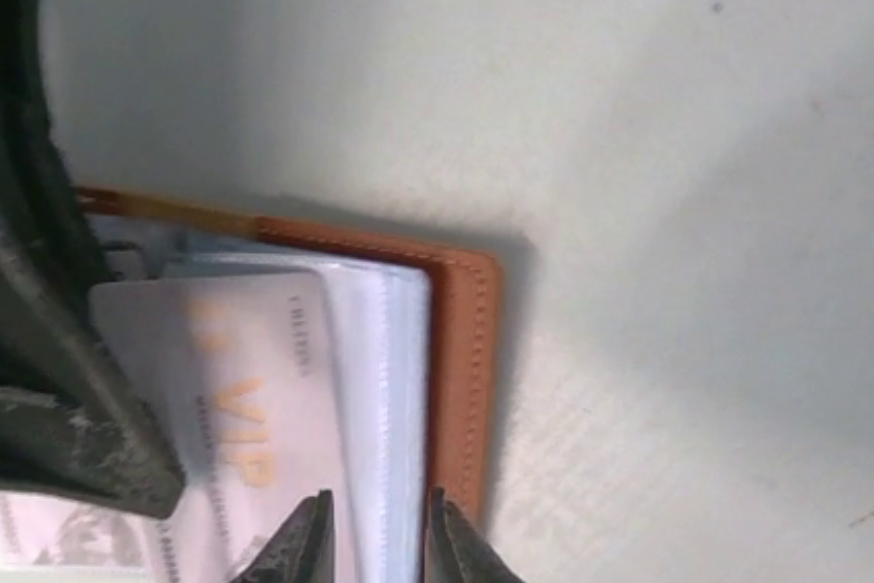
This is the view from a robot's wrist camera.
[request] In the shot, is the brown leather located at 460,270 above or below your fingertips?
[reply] above
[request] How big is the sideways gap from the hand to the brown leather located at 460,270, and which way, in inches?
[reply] right 0.6 inches
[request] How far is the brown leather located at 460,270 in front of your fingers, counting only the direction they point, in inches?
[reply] 2.1 inches
